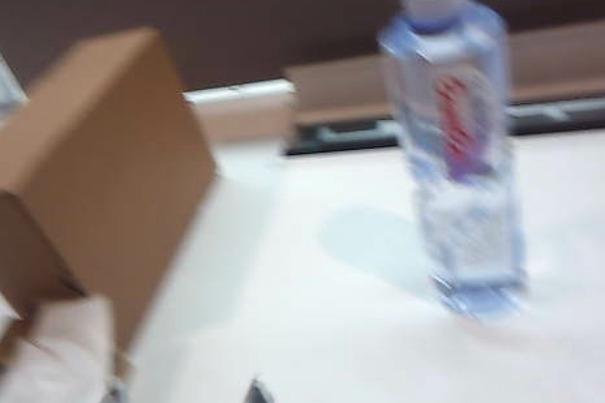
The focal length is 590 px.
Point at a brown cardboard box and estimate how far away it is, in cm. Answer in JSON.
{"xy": [80, 197], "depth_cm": 44.0}
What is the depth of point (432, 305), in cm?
43.2
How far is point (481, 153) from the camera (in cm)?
33.6
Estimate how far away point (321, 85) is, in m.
0.684
